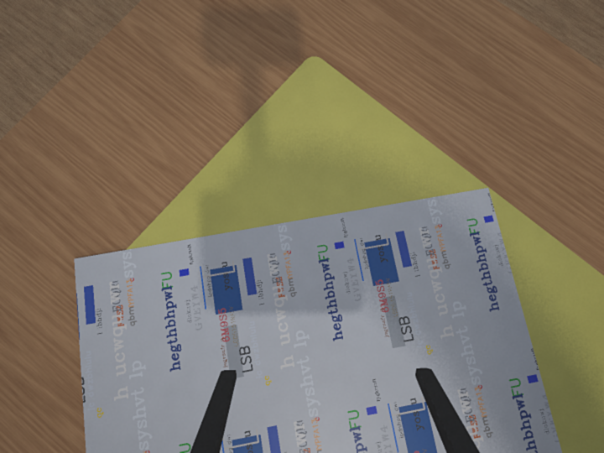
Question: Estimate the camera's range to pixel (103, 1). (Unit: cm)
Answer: 110.4

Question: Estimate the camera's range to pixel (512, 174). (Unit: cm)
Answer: 22.4

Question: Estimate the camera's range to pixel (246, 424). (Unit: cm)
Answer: 19.4

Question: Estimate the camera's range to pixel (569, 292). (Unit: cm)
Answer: 20.9

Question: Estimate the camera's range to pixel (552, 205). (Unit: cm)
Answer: 22.0

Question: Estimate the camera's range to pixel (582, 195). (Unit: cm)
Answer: 22.2

